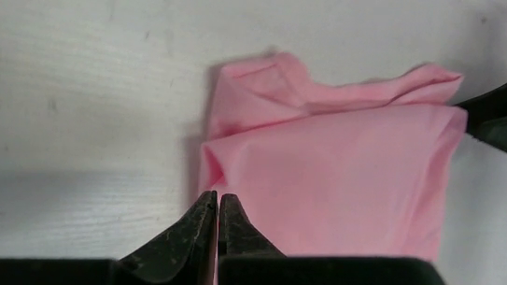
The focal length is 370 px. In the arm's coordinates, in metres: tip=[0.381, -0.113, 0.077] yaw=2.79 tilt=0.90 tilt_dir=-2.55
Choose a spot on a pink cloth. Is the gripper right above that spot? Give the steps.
Pink cloth: pixel (335, 170)
Spot straight below the gripper: (156, 174)
Gap right in the picture ≈ 0.122 m
Gap up in the picture ≈ -0.010 m
Picture right, in the arm's axes = (cos(yaw), sin(yaw)) = (cos(2.79), sin(2.79)) = (-0.939, 0.344)
Picture up, in the arm's axes = (-sin(yaw), cos(yaw)) = (-0.344, -0.939)
Move = gap right × picture right + gap up × picture up = 0.122 × (-0.939, 0.344) + (-0.010) × (-0.344, -0.939) = (-0.111, 0.051) m
New position = tip + move = (0.381, -0.113) + (-0.111, 0.051) = (0.270, -0.062) m
Length of the move = √((-0.111)² + 0.051²) = 0.122 m
Lined up (within 0.02 m)? 0.122 ≥ 0.02, so no
